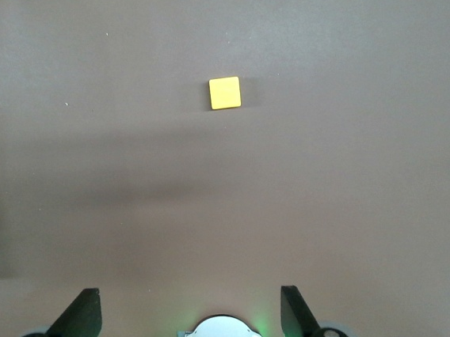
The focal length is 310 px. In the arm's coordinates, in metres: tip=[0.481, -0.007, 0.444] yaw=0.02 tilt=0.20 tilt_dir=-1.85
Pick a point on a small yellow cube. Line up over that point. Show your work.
Small yellow cube: pixel (223, 89)
Where the gripper would land: (217, 139)
Error right in the image ≈ 0.013 m
Error up in the image ≈ 0.095 m
Image right, in the arm's axes = (cos(yaw), sin(yaw)) = (cos(0.02), sin(0.02)) = (1.000, 0.020)
Image up, in the arm's axes = (-sin(yaw), cos(yaw)) = (-0.020, 1.000)
Move = error right × image right + error up × image up = 0.013 × (1.000, 0.020) + 0.095 × (-0.020, 1.000) = (0.011, 0.095) m
Goal = tip + move = (0.481, -0.007) + (0.011, 0.095) = (0.492, 0.088) m
Distance to move = √(0.011² + 0.095²) = 0.096 m
Lined up already (within 0.02 m)? 0.096 ≥ 0.02, so no
